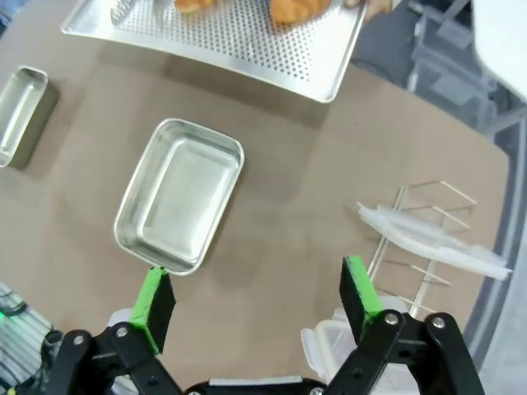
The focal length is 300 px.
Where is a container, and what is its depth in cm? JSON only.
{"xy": [179, 188], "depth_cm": 41.9}
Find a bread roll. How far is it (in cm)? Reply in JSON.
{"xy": [286, 11], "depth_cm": 30.6}
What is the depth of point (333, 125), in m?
0.424
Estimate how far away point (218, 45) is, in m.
0.319
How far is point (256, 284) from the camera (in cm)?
40.4
